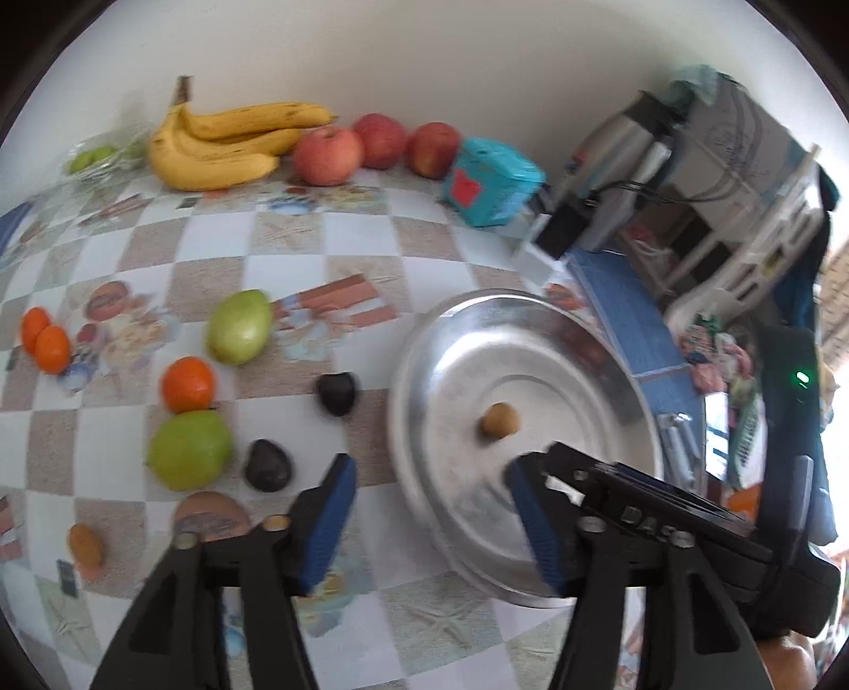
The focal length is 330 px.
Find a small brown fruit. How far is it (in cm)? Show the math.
Pixel: (499, 422)
Edge pixels: (480, 428), (517, 413)
Size in the image = sqrt((517 - 480)**2 + (428 - 413)**2) = 40 px
Actual size ~ 2.7 cm
Depth = focal length * actual size / size in the image = 330 * 2.7 / 40 = 22.3 cm
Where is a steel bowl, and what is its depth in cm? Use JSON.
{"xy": [484, 348], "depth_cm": 24.9}
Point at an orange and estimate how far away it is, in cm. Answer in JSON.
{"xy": [187, 386], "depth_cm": 13.8}
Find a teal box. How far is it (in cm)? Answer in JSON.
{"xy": [491, 180], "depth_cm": 28.1}
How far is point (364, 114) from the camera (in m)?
0.329
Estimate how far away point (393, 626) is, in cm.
14.0
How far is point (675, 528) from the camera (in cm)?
7.3
